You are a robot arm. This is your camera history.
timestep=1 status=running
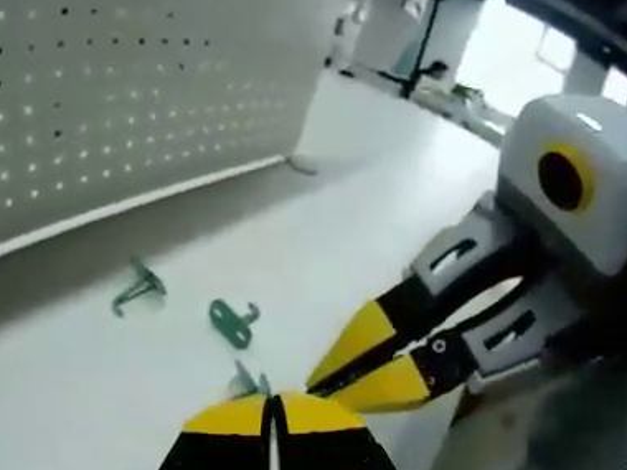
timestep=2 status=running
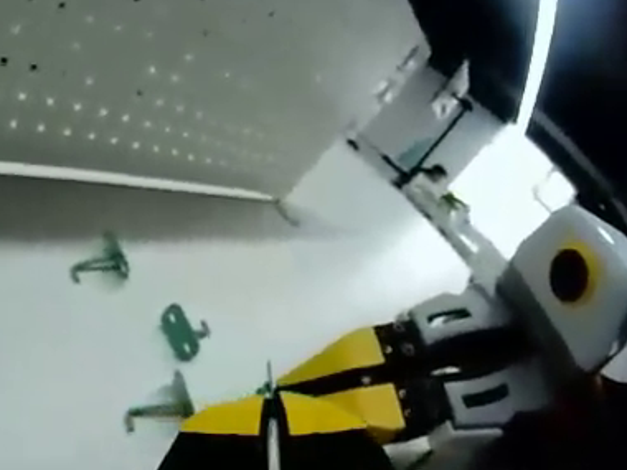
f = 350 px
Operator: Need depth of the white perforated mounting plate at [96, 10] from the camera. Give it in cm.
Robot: 17.7 cm or so.
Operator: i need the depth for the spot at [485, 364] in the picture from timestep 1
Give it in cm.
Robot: Close to 12.2 cm.
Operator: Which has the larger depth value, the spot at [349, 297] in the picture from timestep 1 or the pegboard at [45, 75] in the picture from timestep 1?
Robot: The spot at [349, 297] in the picture from timestep 1, it's more distant.
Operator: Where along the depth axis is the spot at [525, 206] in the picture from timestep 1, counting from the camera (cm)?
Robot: 13.7 cm from the camera.
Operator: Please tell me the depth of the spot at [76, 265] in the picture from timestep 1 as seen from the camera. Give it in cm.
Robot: 25.0 cm, roughly.
